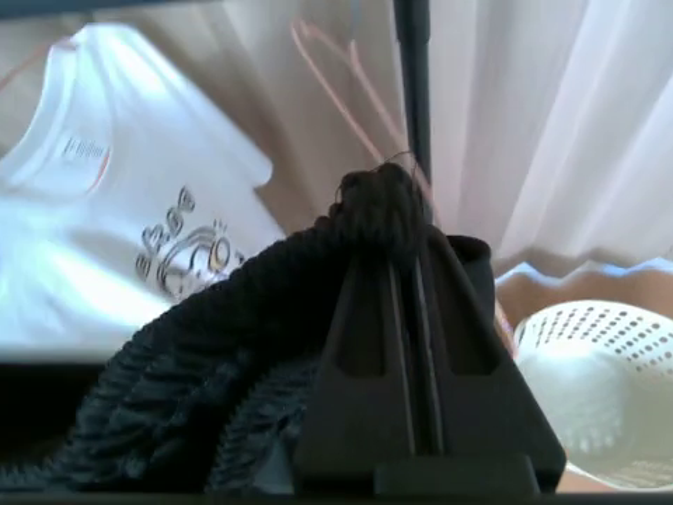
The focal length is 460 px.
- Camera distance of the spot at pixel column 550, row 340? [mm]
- 1199 mm
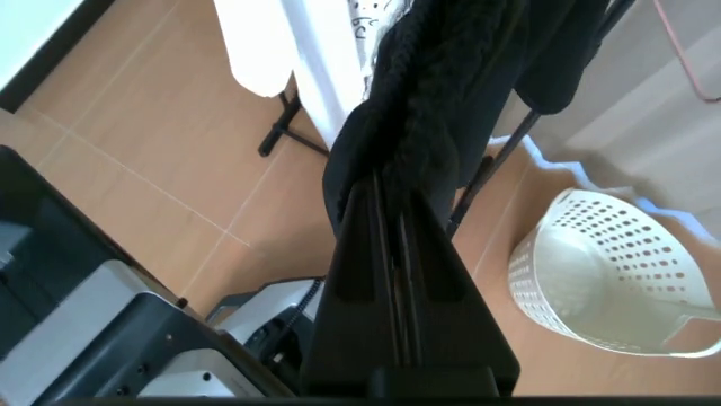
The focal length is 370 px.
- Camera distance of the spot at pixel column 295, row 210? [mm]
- 1347 mm
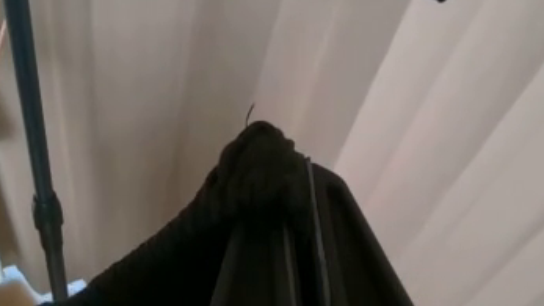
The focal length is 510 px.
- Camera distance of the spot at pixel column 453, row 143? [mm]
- 782 mm
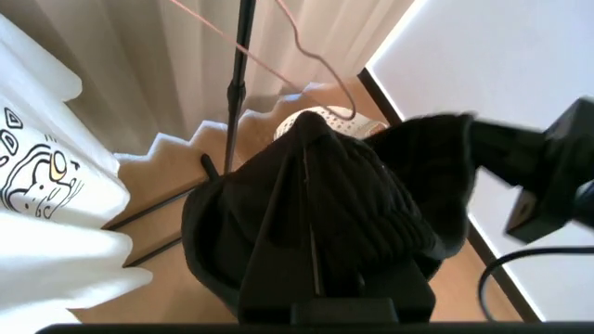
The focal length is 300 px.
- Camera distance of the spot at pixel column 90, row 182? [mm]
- 608 mm
